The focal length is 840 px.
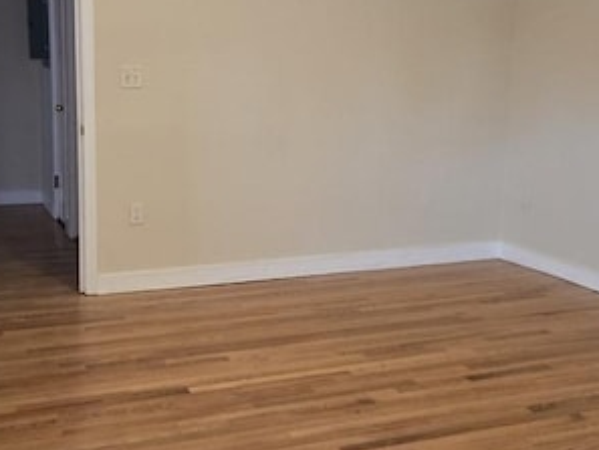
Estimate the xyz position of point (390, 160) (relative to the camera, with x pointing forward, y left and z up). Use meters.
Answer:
(5.22, -0.56, 0.40)

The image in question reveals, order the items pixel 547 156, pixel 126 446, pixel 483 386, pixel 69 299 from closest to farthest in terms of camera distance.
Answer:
1. pixel 126 446
2. pixel 483 386
3. pixel 69 299
4. pixel 547 156

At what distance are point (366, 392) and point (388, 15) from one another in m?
2.53

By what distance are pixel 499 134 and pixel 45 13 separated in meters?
3.67

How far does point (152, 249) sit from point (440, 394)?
6.35ft

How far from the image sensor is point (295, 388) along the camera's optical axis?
342 cm

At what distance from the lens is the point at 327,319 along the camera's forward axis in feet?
14.1

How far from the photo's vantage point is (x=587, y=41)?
16.0 ft

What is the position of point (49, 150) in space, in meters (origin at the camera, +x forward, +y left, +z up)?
(6.66, 2.02, 0.60)

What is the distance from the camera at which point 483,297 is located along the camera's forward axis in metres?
4.78

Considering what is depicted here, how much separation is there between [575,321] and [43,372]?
2.66 m

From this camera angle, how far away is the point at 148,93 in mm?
4483

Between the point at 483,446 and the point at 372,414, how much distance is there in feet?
1.42

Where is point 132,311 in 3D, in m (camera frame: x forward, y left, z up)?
(4.29, 0.86, -0.44)

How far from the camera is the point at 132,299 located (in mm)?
4490

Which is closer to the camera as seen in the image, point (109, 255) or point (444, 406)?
point (444, 406)

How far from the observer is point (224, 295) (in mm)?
4637

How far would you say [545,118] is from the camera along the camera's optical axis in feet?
17.2

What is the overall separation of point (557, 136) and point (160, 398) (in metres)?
3.10

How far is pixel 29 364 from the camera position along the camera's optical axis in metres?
3.55

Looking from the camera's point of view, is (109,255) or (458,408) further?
(109,255)

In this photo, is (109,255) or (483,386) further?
(109,255)

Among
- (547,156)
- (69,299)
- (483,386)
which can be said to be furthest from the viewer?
(547,156)
